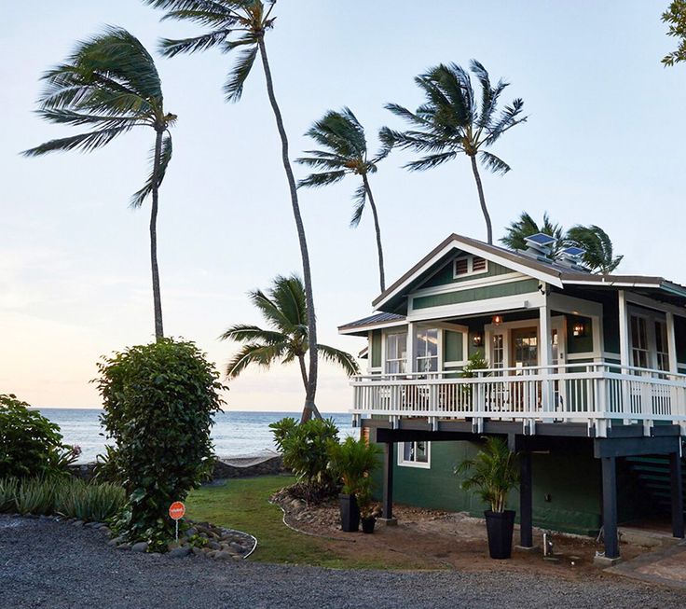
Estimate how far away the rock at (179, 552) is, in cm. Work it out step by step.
Opposite edges: (169, 553), (190, 551)
Real size ≈ 30.5 cm
Size in pixels = √((190 - 169)² + (553 - 551)²) = 21 px
Focal length ≈ 620 px
Depth = focal length × real size / size in pixels = 620 × 30.5 / 21 = 900.5 cm
